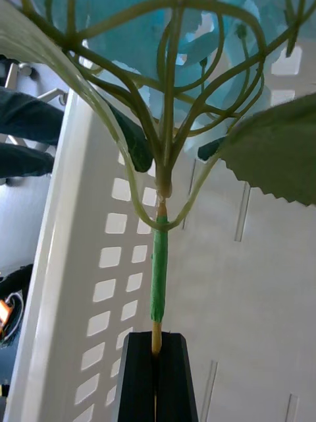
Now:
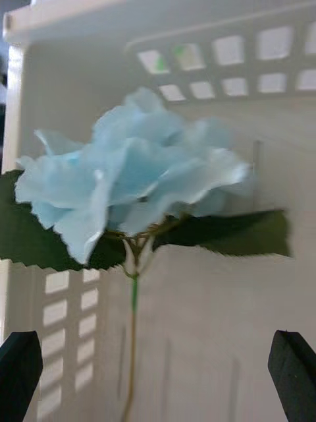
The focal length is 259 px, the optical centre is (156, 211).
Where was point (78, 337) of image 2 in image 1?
[116, 352]
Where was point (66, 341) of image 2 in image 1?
[104, 356]
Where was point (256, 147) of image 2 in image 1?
out of view
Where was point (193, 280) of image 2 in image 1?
[248, 303]
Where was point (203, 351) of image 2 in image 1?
[253, 383]
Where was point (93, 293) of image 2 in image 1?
[135, 304]
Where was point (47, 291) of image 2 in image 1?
[94, 300]
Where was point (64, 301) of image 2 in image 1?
[108, 312]
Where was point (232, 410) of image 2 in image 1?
out of view
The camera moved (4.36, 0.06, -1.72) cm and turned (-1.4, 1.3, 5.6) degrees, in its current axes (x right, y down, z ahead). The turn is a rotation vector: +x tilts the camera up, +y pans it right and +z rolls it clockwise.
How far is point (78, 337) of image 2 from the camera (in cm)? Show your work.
In image 1: (116, 352)
Lens distortion: small
With the camera's turn undone = (116, 352) rotated by (1.4, -1.3, -5.6) degrees = (124, 348)
Parallax in x = 124 - 78 = 46 px
Pixels from centre = 124 - 156 = -32 px
Depth = (focal length * move right - pixels from centre * move ahead) / parallax = (259 * 4.36 - (-32) * (-1.72)) / 46 = (1129.24 - 55.04) / 46 = 1074.2 / 46 = 23.4 cm
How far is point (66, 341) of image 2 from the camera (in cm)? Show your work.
In image 1: (104, 356)
Lens distortion: small
With the camera's turn undone = (104, 356) rotated by (1.4, -1.3, -5.6) degrees = (113, 353)
Parallax in x = 113 - 66 = 47 px
Pixels from centre = 113 - 156 = -43 px
Depth = (focal length * move right - pixels from centre * move ahead) / parallax = (259 * 4.36 - (-43) * (-1.72)) / 47 = (1129.24 - 73.96) / 47 = 1055.28 / 47 = 22.5 cm
